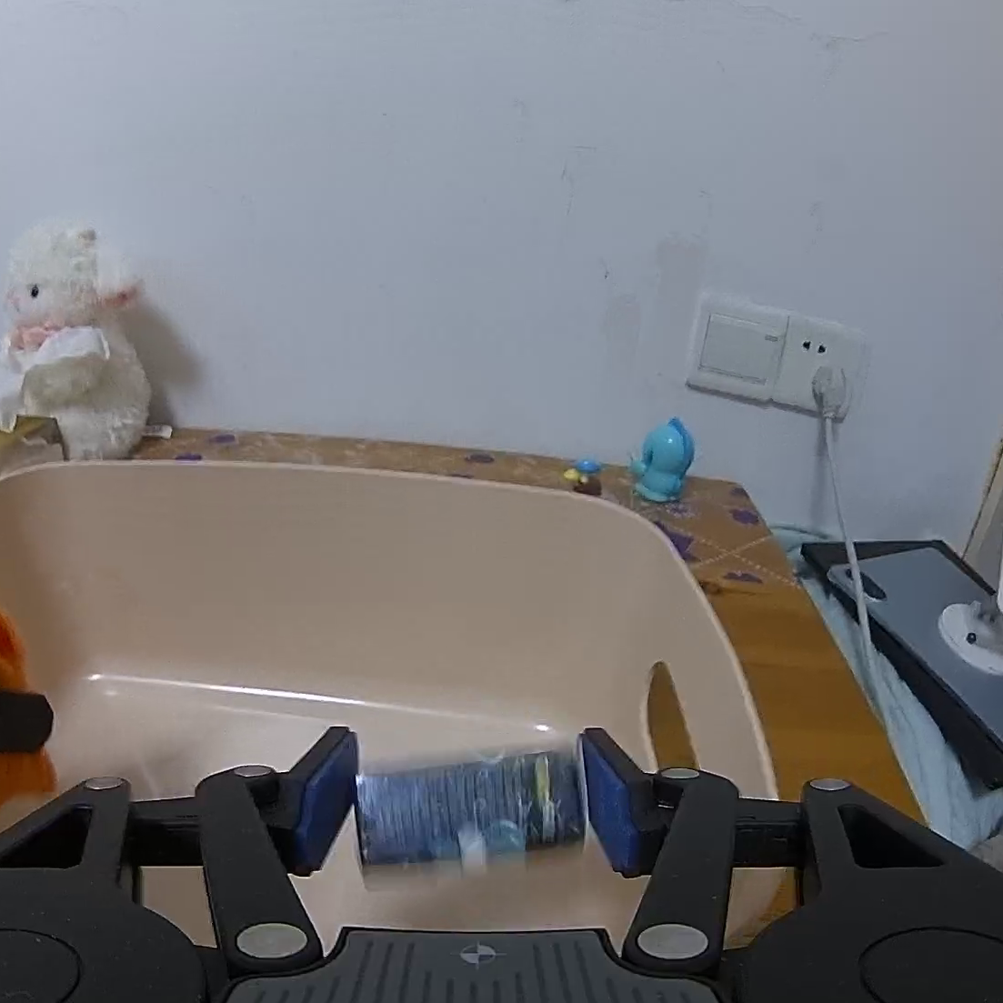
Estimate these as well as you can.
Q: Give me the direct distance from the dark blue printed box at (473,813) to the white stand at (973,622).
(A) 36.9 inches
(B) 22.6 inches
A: (B)
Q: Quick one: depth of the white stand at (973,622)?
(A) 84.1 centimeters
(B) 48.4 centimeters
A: (B)
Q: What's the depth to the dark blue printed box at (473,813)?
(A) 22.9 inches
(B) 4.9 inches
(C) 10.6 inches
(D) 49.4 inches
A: (B)
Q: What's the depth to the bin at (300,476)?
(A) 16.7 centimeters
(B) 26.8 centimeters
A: (B)
